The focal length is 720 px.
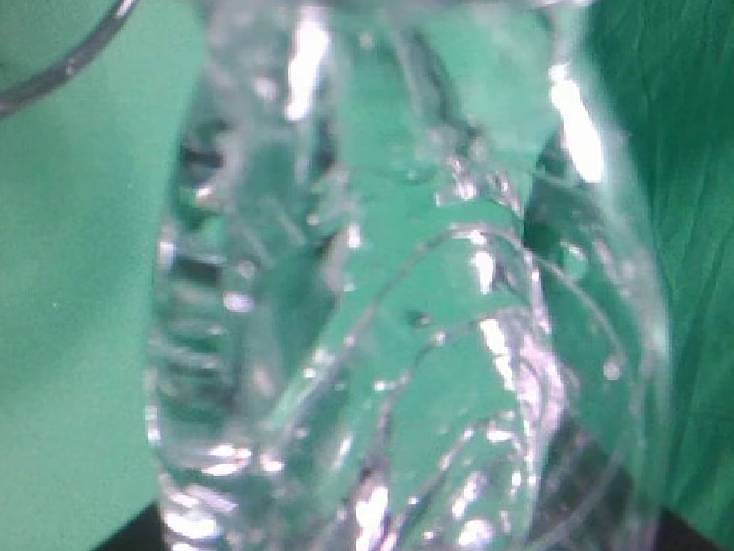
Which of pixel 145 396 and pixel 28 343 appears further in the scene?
pixel 145 396

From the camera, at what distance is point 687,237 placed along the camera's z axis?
410mm

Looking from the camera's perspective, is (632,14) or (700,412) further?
(632,14)

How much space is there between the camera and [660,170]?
0.426 m

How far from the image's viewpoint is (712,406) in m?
0.388

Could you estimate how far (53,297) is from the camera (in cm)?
18.0

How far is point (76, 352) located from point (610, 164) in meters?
0.342

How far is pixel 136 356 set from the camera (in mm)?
205

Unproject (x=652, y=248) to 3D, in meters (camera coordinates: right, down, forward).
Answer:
(0.167, -0.016, 0.417)

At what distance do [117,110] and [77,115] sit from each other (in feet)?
0.037

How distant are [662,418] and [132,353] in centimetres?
30.2

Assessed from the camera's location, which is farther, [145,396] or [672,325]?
[672,325]

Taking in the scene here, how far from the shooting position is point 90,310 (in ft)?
0.621

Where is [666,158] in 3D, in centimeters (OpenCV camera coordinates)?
(18.0, -7.0, 42.6)

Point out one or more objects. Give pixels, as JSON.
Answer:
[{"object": "bottle", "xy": [405, 356]}]

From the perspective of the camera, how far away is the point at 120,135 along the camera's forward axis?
0.188m

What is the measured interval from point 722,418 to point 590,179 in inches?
6.00

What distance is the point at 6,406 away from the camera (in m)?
0.175
